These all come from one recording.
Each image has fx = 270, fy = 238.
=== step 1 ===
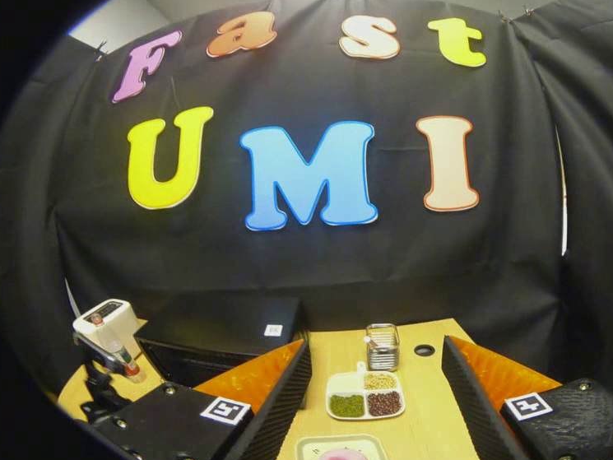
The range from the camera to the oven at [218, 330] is 0.462m.
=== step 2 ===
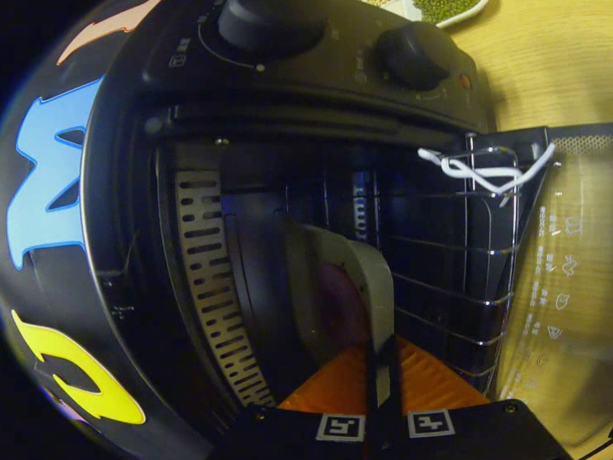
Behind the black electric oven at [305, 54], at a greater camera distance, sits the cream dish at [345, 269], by 0.079m.
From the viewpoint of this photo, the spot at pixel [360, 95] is 0.080m away.
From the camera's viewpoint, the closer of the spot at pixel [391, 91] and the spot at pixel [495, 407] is the spot at pixel [495, 407].
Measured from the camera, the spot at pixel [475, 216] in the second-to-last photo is 0.593m away.
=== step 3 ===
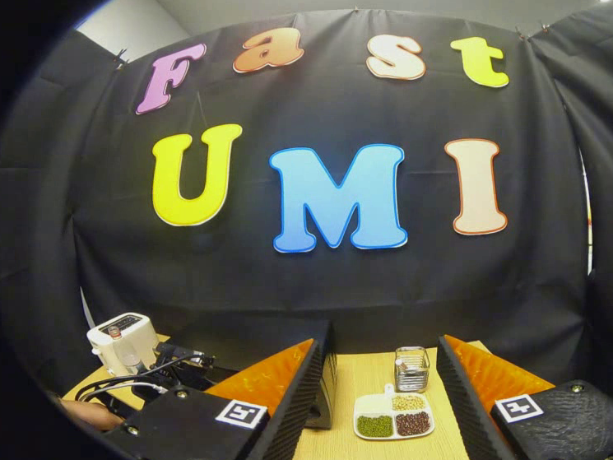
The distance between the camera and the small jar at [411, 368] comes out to 0.476m.
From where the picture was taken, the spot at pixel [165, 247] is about 0.729m away.
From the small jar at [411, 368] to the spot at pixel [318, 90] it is 0.812m.
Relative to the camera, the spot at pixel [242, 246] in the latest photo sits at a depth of 0.698m.
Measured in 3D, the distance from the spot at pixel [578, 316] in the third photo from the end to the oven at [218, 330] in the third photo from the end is 0.993m.
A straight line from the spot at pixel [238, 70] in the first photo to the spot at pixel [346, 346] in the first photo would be 0.909m long.
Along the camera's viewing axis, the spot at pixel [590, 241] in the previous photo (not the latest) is 0.080m out.
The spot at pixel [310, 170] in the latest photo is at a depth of 0.635m.
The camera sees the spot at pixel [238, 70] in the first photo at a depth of 0.595m.
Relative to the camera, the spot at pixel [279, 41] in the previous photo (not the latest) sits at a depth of 0.059m.
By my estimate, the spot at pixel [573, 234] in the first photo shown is 0.467m from the camera.
